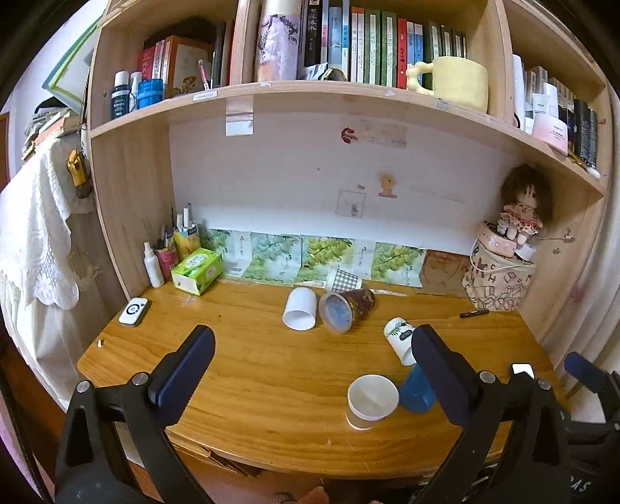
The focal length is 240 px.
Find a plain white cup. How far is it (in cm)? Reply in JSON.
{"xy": [299, 309], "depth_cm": 46.2}
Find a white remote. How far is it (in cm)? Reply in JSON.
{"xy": [133, 311], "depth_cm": 45.5}
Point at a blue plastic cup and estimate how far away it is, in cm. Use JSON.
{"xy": [415, 392], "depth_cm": 30.6}
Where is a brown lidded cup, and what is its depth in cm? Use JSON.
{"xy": [346, 307], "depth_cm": 48.8}
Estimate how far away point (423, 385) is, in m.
0.315
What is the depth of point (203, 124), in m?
0.535
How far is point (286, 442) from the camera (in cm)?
27.5
